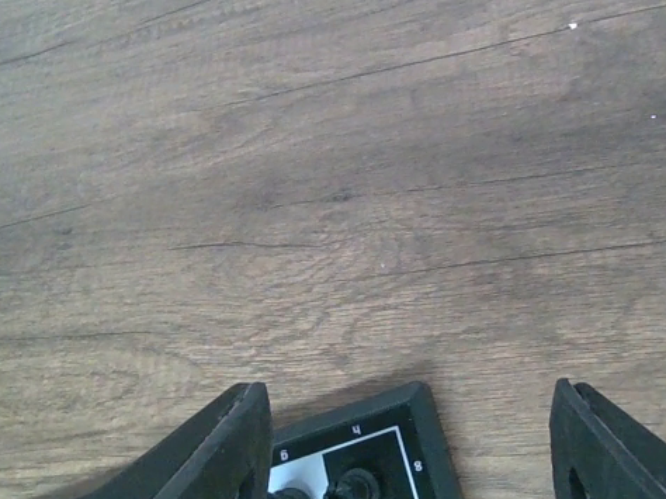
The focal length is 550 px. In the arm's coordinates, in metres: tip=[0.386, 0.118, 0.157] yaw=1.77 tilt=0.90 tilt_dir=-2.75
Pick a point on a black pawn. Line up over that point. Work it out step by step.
Black pawn: pixel (351, 496)
Going straight down, the gripper lands at: (491, 451)
Offset right in the picture ≈ -0.050 m
Offset up in the picture ≈ -0.016 m
Picture right, in the arm's axes = (cos(yaw), sin(yaw)) = (cos(1.77), sin(1.77)) = (-0.198, 0.980)
Picture up, in the arm's axes = (-sin(yaw), cos(yaw)) = (-0.980, -0.198)
Move = offset right * picture right + offset up * picture up = -0.050 * (-0.198, 0.980) + (-0.016) * (-0.980, -0.198) = (0.026, -0.046) m
New position = tip + move = (0.386, 0.118) + (0.026, -0.046) = (0.412, 0.072) m
Length of the move = sqrt(0.026^2 + (-0.046)^2) = 0.053 m
Lined up before the move (within 0.02 m)? 0.053 >= 0.02, so no
